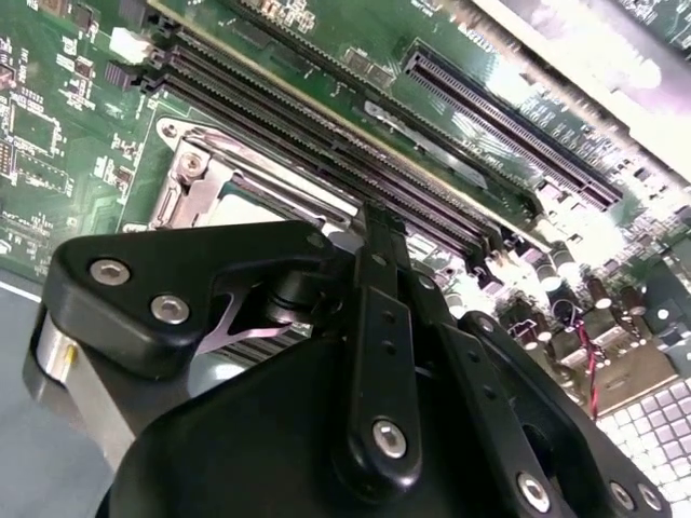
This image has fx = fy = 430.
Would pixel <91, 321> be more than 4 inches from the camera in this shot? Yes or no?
No

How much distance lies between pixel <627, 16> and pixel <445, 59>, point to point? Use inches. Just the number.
2.9

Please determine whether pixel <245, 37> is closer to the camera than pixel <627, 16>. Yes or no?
No

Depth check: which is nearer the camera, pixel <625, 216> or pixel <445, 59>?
pixel <445, 59>

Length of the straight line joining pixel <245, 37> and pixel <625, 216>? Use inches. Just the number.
5.9

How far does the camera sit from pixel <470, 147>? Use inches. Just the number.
5.9

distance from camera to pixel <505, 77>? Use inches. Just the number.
5.3

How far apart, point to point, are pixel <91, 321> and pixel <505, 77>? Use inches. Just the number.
5.2

